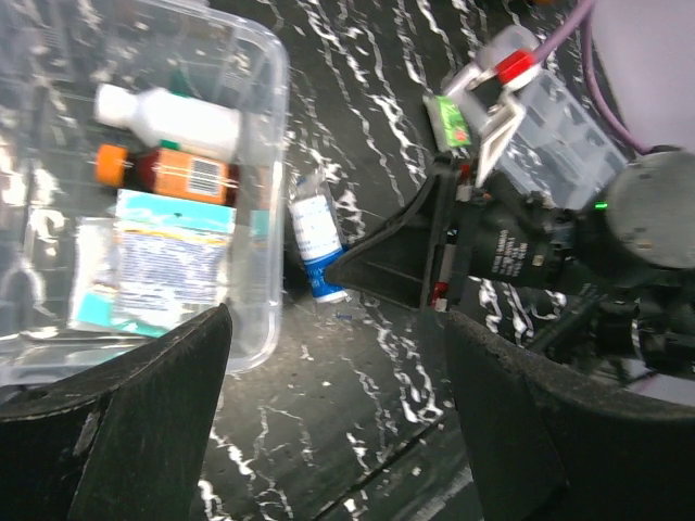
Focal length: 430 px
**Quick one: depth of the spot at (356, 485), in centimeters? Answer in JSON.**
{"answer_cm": 39.7}

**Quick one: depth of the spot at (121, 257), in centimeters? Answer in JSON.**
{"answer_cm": 29.2}

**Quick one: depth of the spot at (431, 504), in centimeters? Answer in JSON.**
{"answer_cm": 42.9}

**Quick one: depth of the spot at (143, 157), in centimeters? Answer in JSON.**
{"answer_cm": 30.8}

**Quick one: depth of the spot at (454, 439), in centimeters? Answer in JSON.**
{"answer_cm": 44.8}

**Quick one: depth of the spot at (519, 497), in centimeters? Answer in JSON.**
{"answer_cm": 8.5}

